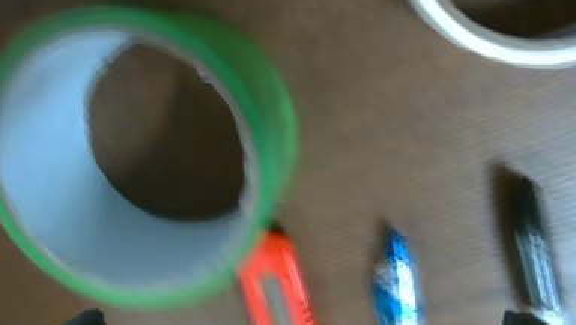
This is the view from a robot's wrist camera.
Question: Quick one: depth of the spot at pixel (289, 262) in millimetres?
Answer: 195 mm.

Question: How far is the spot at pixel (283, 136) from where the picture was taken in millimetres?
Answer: 182 mm.

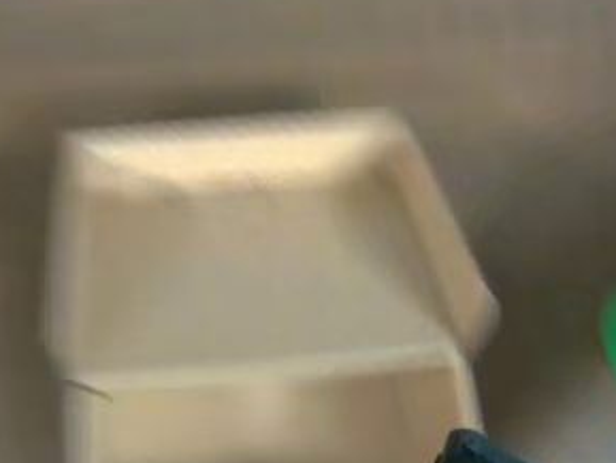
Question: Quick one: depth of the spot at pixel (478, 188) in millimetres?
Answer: 494 mm.

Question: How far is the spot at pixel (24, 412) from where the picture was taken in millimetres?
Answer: 414 mm.

